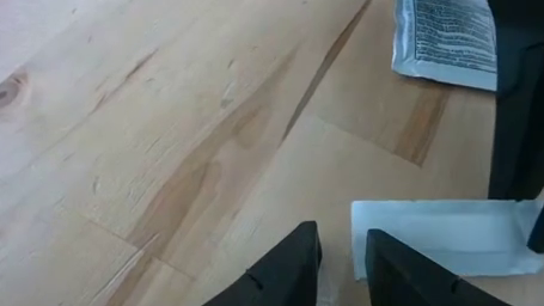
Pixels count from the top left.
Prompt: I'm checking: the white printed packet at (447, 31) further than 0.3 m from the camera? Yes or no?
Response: No

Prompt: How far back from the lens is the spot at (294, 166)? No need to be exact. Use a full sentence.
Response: The spot at (294, 166) sits 0.12 m from the camera.

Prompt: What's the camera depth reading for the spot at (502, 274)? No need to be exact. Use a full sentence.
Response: Looking through the camera, the spot at (502, 274) is about 0.10 m away.

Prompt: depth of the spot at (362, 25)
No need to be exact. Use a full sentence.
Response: By my estimate, the spot at (362, 25) is 0.15 m from the camera.

